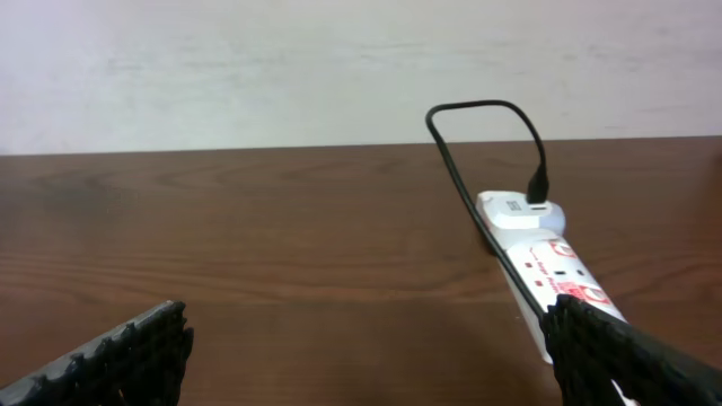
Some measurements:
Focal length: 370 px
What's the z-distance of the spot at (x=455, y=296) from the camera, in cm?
~31.9 centimeters

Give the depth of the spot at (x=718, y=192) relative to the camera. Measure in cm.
~43.1 centimeters

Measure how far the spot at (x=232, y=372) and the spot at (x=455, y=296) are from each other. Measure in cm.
~18.9 centimeters

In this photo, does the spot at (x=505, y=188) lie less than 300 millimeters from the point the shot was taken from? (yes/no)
No

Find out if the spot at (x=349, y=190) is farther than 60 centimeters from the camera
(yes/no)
No

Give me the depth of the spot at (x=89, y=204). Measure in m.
~0.497 meters

